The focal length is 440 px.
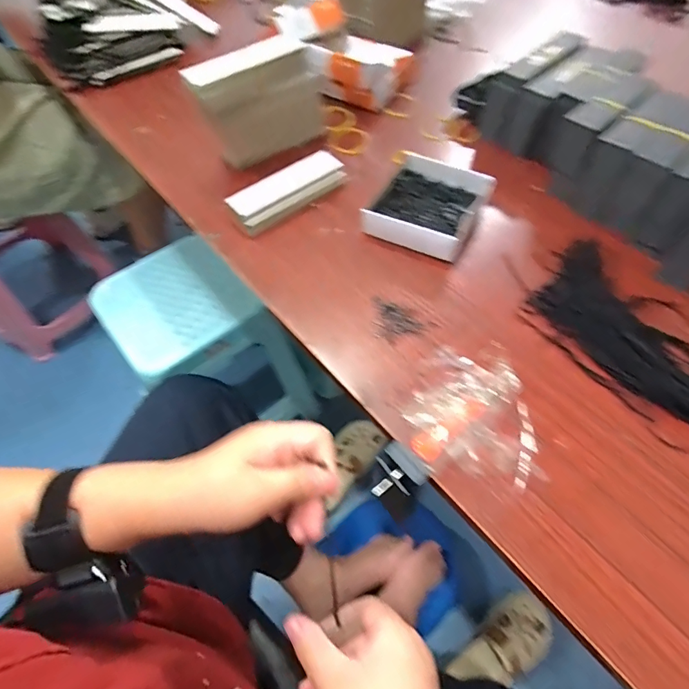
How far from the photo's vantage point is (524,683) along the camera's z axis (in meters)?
0.866

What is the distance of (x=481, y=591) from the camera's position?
87.1cm

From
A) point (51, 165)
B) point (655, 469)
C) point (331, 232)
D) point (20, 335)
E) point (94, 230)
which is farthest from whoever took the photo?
point (94, 230)

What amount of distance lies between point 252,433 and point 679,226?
413 mm

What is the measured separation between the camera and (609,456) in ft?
1.065

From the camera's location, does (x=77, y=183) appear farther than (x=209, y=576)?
Yes

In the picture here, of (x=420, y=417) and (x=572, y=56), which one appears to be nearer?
(x=420, y=417)

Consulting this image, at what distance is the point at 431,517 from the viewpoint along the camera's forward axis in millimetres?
841

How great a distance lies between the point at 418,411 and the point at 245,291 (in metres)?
0.513

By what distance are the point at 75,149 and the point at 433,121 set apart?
2.745 ft

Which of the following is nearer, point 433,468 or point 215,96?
point 433,468

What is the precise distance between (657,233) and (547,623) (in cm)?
78.3

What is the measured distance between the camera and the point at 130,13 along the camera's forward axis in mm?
673

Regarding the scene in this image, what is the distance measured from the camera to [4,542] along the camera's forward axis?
0.914ft

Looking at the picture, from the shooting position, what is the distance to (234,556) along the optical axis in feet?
1.839

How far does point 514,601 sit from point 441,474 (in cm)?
72.7

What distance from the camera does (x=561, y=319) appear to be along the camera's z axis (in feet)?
1.251

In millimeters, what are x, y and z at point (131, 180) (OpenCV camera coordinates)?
(-497, -381, 1028)

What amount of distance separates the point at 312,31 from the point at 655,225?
45.2 cm

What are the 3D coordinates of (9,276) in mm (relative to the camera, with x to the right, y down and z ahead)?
(-1137, -231, 1502)

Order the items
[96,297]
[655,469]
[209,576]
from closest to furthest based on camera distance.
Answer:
[655,469], [209,576], [96,297]

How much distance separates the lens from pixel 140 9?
0.683 metres

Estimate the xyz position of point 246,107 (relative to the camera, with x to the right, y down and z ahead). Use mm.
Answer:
(-109, -263, 491)
